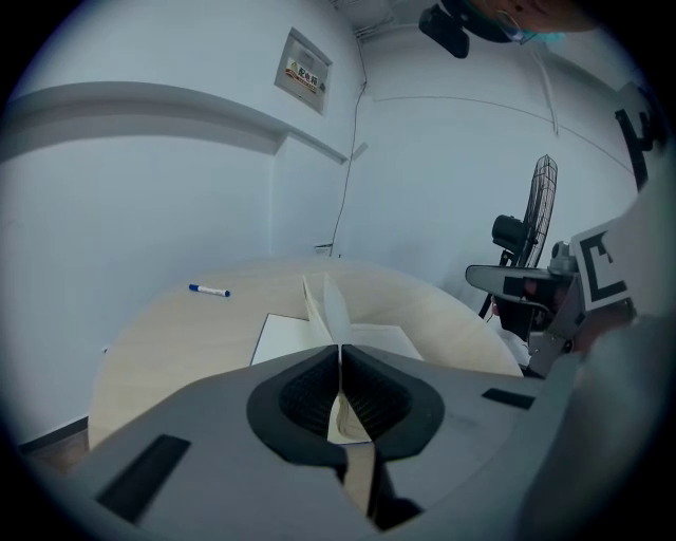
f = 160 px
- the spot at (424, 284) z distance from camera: 63.7 cm
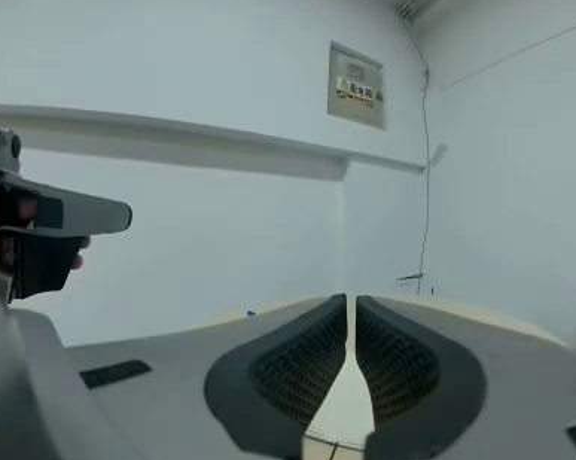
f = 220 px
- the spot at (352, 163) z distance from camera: 128.6 cm
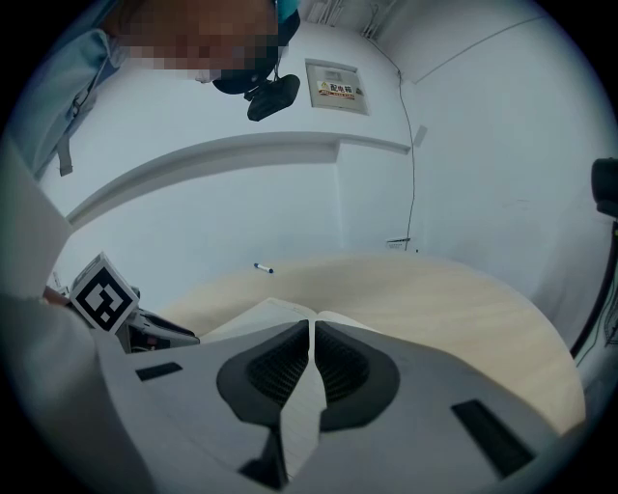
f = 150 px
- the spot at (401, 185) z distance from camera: 108.4 cm
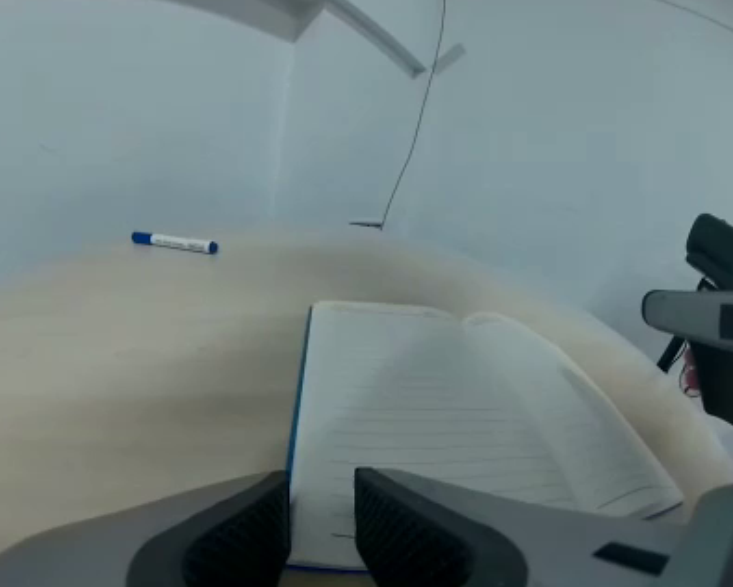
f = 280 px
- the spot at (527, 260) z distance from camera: 131.4 cm
